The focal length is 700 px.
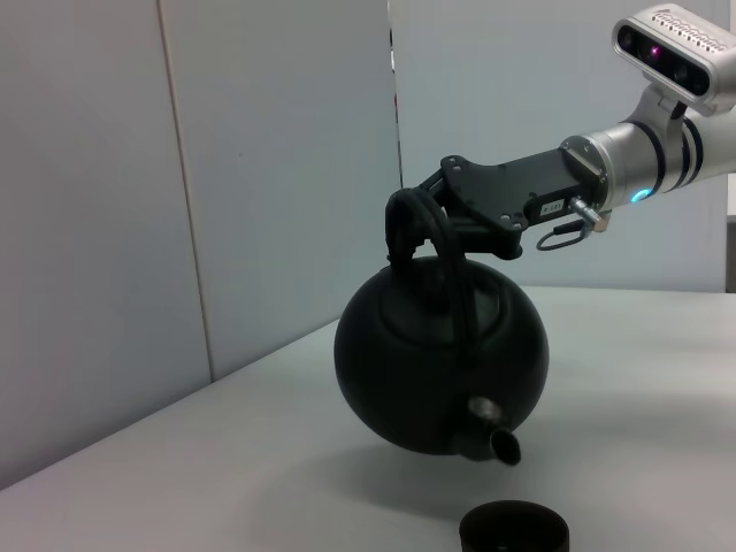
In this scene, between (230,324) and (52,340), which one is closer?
(52,340)

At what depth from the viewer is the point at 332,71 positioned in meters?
0.833

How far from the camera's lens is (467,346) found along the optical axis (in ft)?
1.199

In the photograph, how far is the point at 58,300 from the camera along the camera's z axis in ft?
1.769

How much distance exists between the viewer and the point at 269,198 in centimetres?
74.2

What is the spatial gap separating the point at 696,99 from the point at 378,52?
58.8cm

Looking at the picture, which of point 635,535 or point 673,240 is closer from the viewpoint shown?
point 635,535

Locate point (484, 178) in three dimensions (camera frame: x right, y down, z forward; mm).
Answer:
(76, -61, 426)

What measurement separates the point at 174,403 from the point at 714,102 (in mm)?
490

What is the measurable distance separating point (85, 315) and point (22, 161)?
127 mm

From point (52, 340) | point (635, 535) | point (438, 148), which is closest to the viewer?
point (635, 535)

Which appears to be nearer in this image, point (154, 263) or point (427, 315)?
point (427, 315)

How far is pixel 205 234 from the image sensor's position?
66.5 centimetres

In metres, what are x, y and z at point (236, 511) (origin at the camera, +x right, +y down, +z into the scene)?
(-0.077, 0.144, 0.436)

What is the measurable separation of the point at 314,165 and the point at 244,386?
0.283 meters

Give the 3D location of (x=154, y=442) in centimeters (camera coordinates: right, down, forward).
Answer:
(-16.2, 12.9, 55.5)

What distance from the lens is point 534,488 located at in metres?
0.426

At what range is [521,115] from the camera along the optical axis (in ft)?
2.900

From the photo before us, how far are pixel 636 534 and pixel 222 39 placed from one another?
54.7 cm

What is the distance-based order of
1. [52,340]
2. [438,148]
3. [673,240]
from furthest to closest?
[438,148] → [673,240] → [52,340]

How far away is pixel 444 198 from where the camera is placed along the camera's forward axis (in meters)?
0.429

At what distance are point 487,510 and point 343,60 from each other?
63.1 centimetres

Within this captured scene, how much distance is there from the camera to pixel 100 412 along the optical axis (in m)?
0.575
